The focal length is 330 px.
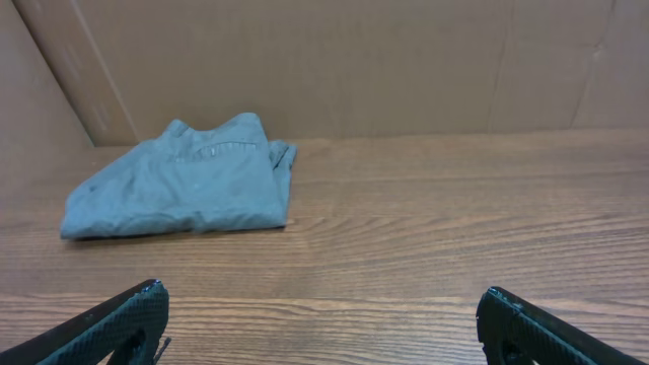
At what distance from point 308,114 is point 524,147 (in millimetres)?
361

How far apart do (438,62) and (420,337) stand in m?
0.426

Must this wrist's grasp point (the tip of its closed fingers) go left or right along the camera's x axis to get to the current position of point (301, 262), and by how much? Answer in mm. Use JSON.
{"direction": "left", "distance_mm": 24}

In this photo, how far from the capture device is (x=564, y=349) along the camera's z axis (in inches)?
2.49

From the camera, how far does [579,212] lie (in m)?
0.379

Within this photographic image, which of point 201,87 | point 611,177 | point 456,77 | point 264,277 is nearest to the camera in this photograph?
point 264,277

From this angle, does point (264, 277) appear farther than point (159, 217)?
No

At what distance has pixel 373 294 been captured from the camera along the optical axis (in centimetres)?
30.0

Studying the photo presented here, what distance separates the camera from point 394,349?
254 millimetres

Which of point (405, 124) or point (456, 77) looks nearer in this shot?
point (456, 77)

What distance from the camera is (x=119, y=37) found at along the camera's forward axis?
537 millimetres

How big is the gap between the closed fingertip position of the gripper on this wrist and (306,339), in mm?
195

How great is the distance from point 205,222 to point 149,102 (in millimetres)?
346

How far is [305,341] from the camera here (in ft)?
0.870

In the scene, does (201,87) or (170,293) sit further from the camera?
(201,87)

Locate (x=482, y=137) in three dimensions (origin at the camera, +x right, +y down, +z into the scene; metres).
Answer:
(0.272, -0.080, 0.569)

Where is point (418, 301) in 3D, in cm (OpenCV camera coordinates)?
(8.2, 10.4, 29.0)

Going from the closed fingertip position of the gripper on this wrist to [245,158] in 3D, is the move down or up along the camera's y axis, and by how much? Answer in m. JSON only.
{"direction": "up", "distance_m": 0.069}

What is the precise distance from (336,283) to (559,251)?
227 mm

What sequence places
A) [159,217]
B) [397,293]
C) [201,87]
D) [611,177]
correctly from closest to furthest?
[397,293] < [159,217] < [611,177] < [201,87]

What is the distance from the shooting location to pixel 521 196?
41.4 centimetres

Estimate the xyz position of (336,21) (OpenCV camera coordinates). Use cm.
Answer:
(1.7, -24.7, 50.1)

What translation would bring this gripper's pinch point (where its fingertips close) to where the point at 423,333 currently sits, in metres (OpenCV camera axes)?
(0.080, 0.086, 0.168)

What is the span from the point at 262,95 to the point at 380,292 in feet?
1.333

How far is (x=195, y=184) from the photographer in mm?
433

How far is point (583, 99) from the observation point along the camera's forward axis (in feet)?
1.790

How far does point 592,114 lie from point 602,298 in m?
0.417
